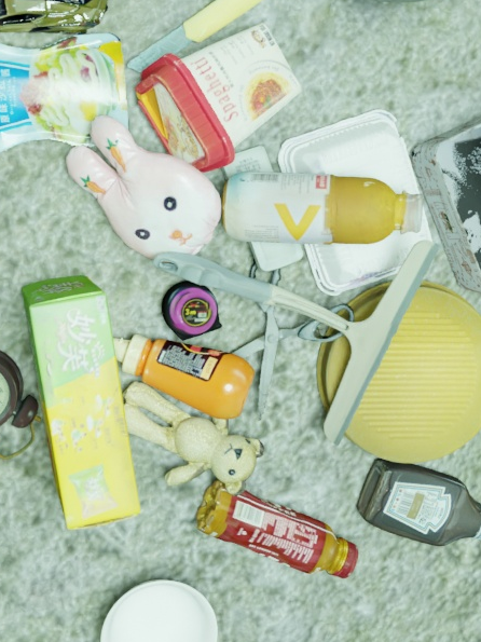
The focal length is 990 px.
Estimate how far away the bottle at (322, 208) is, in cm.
95.1
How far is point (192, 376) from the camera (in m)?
0.964
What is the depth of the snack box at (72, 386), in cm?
93.3
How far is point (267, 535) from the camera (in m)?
1.020
